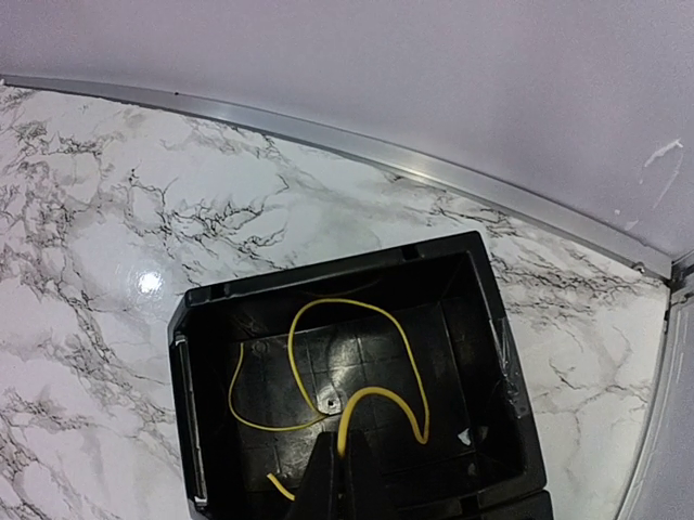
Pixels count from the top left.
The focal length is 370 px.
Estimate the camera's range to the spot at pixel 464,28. Close to 6.8 in.
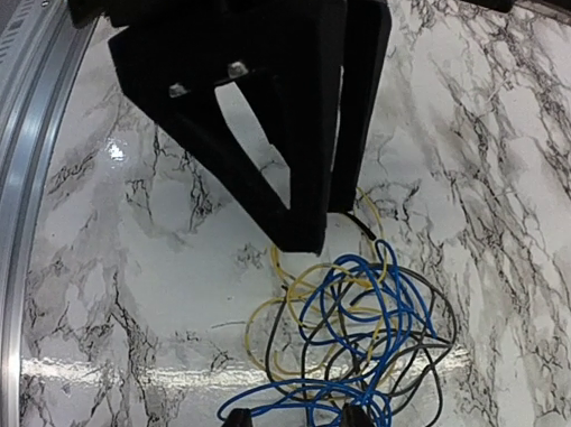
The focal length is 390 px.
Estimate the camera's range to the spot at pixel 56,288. Close to 8.1 in.
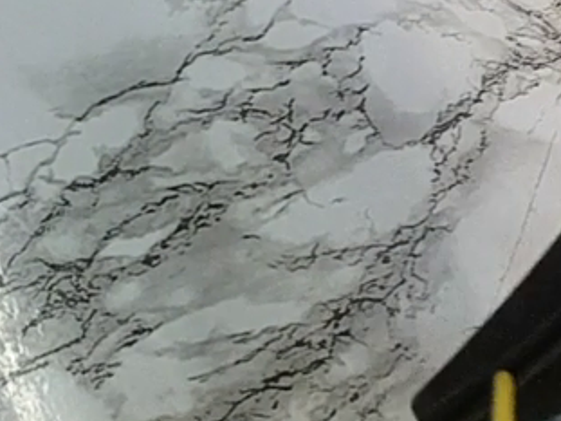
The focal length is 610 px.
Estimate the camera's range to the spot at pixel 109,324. Close to 5.7 in.
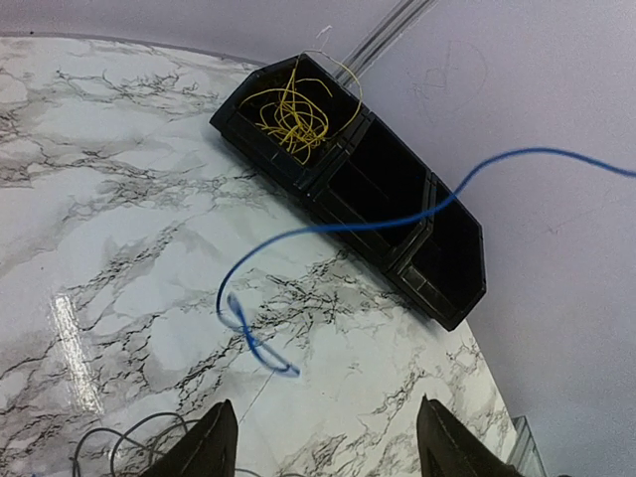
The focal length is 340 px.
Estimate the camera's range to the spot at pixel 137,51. Close to 12.6 in.
